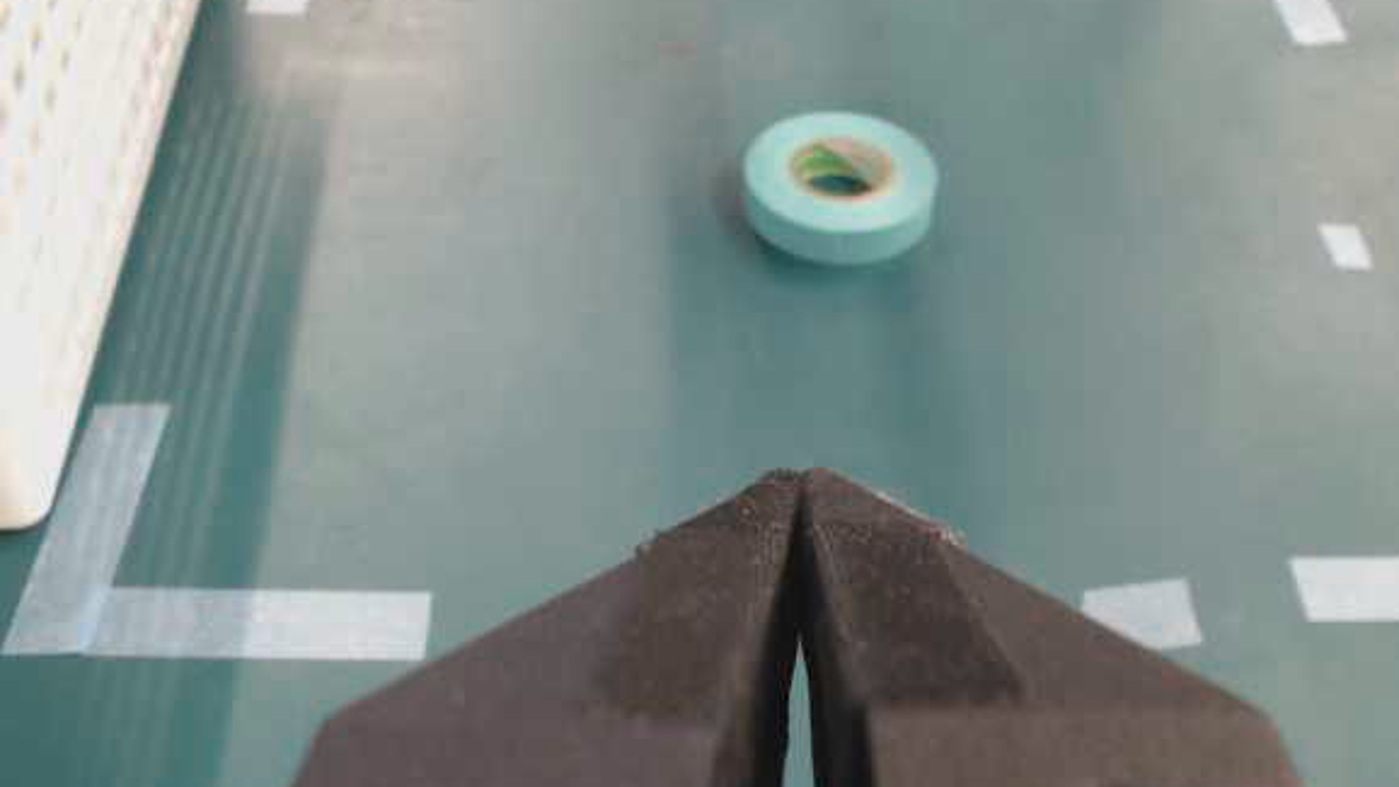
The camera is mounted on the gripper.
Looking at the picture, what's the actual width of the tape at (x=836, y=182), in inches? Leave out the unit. 2.0
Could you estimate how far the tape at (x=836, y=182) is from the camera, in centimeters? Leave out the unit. 42.1
